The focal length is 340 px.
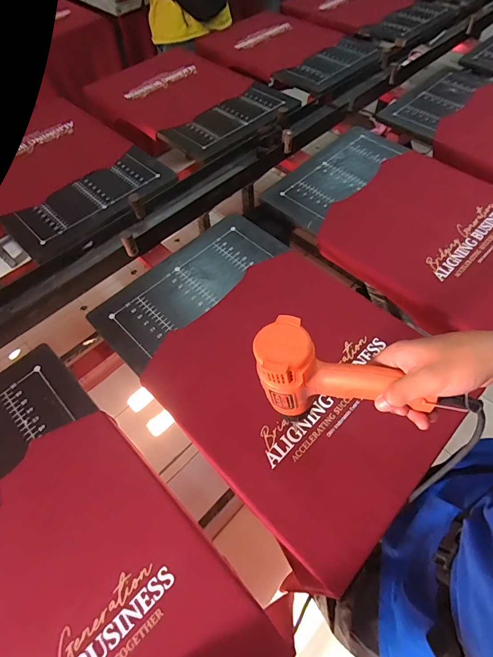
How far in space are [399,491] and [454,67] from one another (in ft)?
4.642

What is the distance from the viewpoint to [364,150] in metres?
0.902

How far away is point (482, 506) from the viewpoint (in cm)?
33.7

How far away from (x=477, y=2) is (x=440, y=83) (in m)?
0.756

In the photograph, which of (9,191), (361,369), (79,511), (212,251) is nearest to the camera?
(361,369)

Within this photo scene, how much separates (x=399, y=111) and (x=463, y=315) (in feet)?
2.471

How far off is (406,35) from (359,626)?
1829 mm

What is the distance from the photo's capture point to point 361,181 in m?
0.840

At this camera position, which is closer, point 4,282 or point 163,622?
point 163,622

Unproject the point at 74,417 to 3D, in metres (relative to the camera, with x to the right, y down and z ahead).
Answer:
(-0.278, 0.143, 0.549)

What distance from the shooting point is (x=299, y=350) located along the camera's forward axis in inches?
13.49

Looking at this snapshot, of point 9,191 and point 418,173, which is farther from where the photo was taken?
point 9,191

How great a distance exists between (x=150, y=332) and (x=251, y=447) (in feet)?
0.907

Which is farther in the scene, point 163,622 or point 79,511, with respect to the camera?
point 79,511

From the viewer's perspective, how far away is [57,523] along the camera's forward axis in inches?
18.00

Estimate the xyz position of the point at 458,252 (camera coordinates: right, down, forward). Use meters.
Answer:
(0.444, -0.159, 0.713)

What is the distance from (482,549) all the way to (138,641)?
394 millimetres

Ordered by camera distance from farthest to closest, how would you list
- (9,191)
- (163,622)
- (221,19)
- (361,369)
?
(221,19) > (9,191) > (163,622) > (361,369)

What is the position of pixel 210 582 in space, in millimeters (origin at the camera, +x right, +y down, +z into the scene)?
(-45, 317, 424)

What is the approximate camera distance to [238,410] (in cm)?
54.5

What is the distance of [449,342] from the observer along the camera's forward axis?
31.2 cm

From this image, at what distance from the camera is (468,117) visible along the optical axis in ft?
3.300

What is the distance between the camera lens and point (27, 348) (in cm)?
168.8
